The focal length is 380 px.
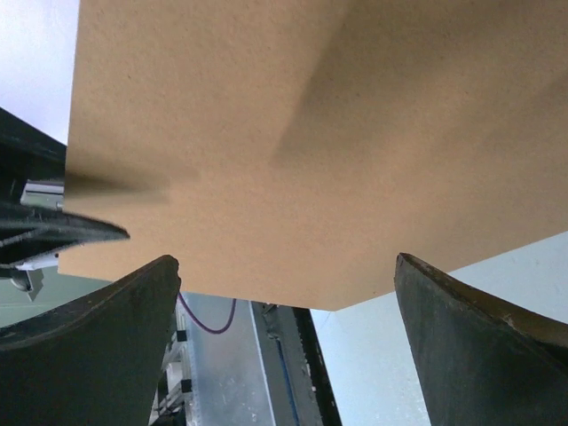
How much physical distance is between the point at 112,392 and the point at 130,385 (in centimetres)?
1.0

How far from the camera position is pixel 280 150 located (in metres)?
0.168

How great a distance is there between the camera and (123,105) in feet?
0.464

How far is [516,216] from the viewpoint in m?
0.237

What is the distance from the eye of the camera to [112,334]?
3.58 inches

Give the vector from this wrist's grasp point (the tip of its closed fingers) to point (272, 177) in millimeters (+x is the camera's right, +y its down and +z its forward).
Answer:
(-6, -35, 37)

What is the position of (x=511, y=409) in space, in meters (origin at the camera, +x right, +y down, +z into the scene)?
(0.043, 0.037, 0.071)

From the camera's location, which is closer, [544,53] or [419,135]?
[544,53]

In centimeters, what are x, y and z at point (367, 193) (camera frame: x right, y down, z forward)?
(4.5, -1.1, 20.5)

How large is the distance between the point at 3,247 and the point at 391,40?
21.4cm

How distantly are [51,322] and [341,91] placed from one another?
0.377ft

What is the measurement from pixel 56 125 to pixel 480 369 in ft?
2.705

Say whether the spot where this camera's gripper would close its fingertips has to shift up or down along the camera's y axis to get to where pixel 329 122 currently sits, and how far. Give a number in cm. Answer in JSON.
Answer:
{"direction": "up", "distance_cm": 5.4}

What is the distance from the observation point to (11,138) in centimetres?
18.0

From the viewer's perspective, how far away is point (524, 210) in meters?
0.231

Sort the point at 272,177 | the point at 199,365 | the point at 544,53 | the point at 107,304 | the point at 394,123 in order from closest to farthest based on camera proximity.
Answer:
the point at 107,304, the point at 544,53, the point at 394,123, the point at 272,177, the point at 199,365

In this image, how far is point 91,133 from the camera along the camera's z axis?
0.153 m

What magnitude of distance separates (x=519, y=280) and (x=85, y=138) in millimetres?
297

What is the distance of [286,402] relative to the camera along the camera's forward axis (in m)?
0.541

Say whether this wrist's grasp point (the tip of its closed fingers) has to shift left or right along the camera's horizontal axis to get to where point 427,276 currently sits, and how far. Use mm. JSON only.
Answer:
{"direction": "right", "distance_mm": 42}

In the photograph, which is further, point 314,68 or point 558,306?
point 558,306

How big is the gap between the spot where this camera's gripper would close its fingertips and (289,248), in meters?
0.116

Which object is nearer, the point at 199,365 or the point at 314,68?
the point at 314,68

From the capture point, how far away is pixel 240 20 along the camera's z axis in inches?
4.55

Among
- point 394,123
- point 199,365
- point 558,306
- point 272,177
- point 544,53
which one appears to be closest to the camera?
point 544,53

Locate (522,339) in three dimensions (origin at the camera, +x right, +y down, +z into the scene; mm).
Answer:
(43, 23, 67)

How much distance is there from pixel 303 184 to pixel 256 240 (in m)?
0.071
